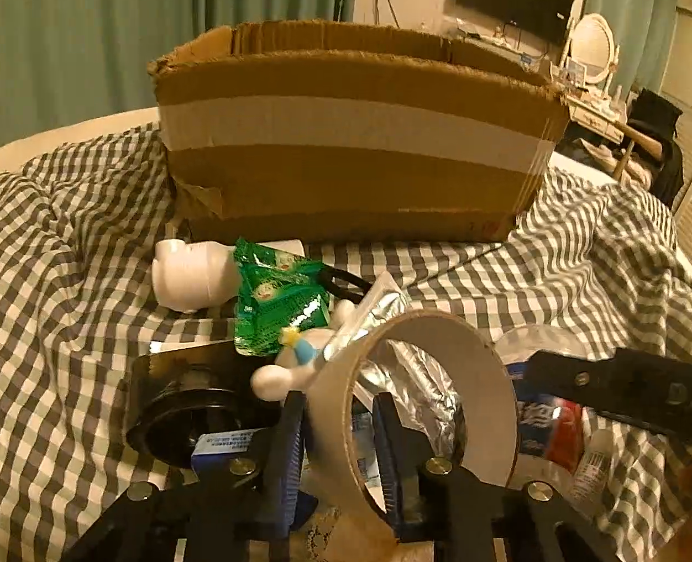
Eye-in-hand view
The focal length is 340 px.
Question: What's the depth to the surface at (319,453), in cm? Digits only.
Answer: 10

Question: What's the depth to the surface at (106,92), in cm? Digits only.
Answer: 90

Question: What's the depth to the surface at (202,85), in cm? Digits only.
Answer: 15

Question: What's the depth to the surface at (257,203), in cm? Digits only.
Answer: 21

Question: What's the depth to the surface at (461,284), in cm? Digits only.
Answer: 25

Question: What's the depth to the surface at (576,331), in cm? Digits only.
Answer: 23

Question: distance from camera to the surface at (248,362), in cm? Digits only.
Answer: 14

